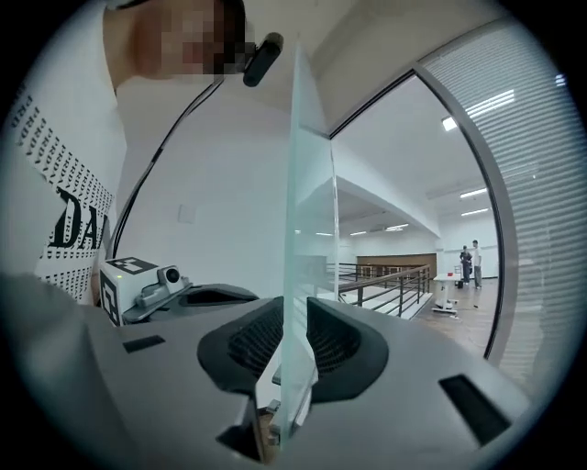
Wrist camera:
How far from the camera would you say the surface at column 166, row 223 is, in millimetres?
466 mm.

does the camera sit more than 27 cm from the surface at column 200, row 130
Yes.

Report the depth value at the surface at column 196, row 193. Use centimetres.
52.5 cm.

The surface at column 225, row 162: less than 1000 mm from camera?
Yes.

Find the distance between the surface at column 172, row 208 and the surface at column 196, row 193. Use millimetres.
125 mm.

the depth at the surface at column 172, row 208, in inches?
18.8 in.

